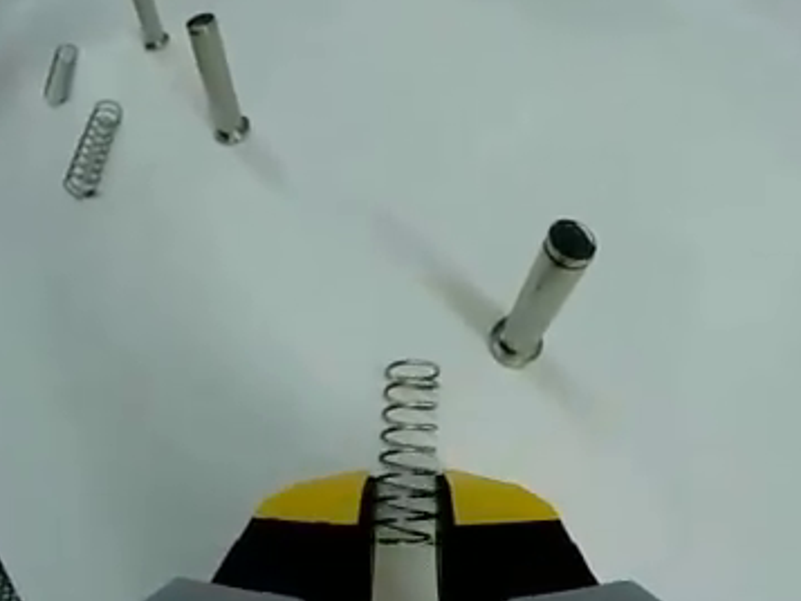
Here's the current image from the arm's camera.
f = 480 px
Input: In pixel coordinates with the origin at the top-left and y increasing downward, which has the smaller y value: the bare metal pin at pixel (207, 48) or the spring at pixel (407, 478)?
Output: The bare metal pin
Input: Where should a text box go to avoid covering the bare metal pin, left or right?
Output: Right
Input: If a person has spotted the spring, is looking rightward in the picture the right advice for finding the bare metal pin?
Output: No
